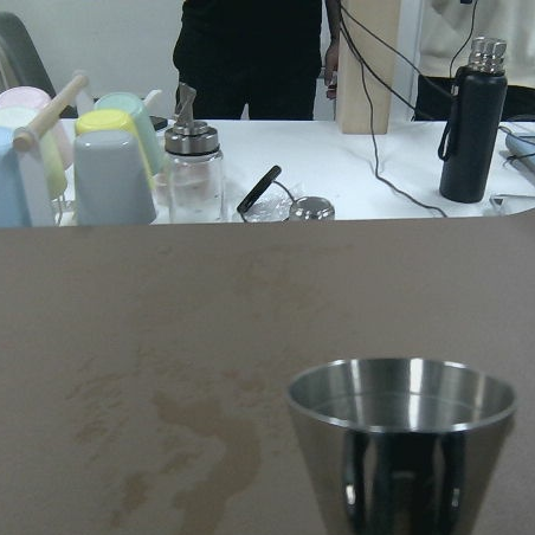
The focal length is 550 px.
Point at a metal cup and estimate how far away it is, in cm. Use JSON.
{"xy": [432, 458], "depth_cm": 17.1}
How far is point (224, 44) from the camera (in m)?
1.373
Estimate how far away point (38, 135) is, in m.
0.487
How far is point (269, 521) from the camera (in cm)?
25.9
